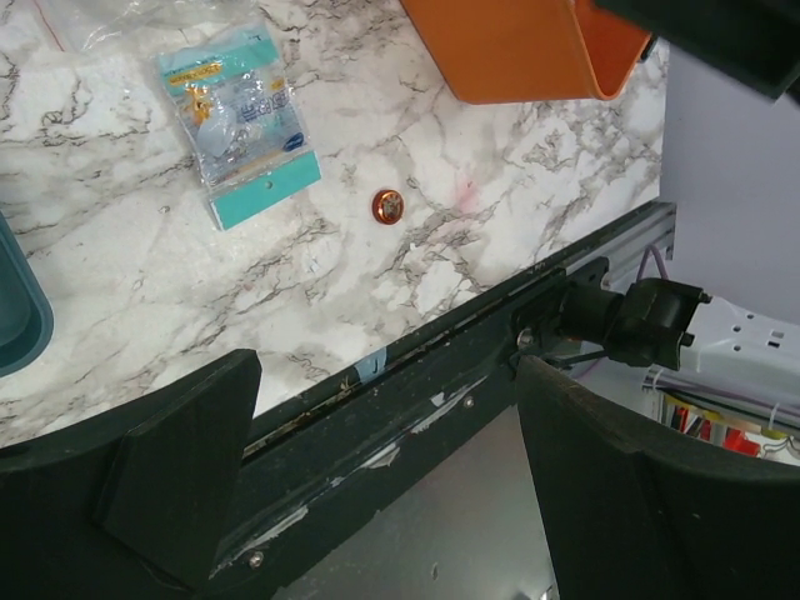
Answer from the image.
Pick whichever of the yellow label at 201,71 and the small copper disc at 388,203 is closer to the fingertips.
The yellow label

